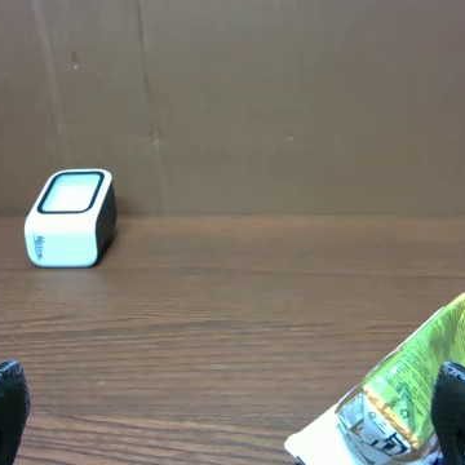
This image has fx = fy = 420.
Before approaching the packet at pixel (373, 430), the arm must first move three inches right and four inches down.
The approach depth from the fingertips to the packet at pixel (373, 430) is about three inches.
